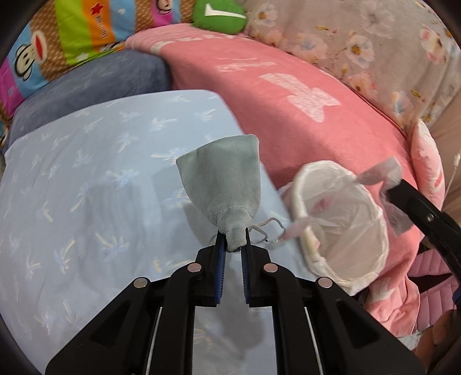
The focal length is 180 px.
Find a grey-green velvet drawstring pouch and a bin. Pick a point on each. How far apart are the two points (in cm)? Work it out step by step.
Grey-green velvet drawstring pouch: at (223, 178), depth: about 13.1 cm
Bin: at (300, 184), depth: about 26.9 cm
Difference across the image: about 11.2 cm
Depth difference = 26.9 - 13.1 = 13.8 cm
Straight-line distance = sqrt(difference across the image^2 + depth difference^2) = sqrt(11.2^2 + 13.8^2) = 17.8 cm
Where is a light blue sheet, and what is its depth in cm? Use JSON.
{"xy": [86, 173], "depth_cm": 21.3}
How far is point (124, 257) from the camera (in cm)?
17.4
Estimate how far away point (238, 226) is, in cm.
11.1
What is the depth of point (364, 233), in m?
0.320
